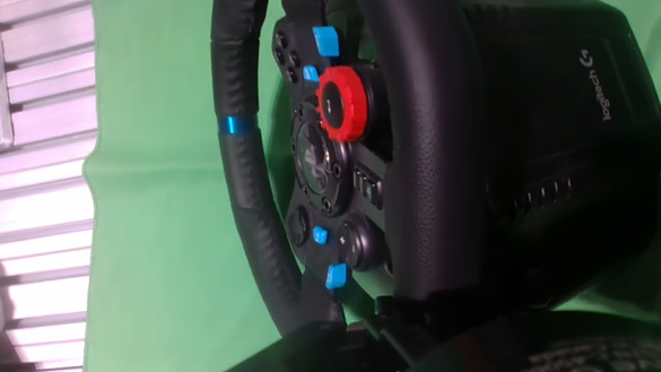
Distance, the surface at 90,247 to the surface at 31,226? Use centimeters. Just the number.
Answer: 7.6
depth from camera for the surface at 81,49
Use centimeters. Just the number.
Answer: 53.8
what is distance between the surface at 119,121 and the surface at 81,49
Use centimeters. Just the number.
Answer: 9.0
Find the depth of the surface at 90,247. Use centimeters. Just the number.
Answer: 52.4
